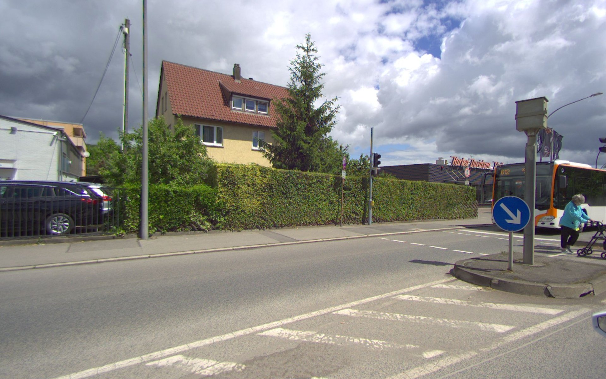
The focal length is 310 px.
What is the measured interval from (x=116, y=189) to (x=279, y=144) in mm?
8091

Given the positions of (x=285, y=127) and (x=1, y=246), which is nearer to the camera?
(x=1, y=246)

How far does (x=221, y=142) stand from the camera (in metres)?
23.5

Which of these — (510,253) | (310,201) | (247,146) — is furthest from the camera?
(247,146)

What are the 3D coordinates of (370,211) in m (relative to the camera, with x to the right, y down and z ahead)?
(3.03, 0.89, 14.44)

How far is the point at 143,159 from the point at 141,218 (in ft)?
5.39

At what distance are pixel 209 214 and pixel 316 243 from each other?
380 cm

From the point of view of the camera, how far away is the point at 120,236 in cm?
872

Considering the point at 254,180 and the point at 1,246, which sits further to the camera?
the point at 254,180

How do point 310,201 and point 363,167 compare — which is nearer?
point 310,201

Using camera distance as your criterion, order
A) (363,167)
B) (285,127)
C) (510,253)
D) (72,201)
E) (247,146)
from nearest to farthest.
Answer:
(510,253) < (72,201) < (285,127) < (247,146) < (363,167)

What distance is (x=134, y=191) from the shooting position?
29.2 feet

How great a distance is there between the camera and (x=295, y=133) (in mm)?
15481

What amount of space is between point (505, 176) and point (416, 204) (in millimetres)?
4157

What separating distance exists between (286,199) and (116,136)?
19.0ft

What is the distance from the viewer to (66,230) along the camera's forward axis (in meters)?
8.18

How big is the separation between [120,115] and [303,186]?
6.64m

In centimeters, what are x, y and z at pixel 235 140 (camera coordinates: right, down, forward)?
(-537, -381, 2403)

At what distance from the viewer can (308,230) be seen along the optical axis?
36.9 feet

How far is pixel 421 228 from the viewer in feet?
42.7

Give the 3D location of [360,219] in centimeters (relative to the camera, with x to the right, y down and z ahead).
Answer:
(253, 120, 1418)

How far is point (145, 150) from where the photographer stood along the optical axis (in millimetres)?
9227

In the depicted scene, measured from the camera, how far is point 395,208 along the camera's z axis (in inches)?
608
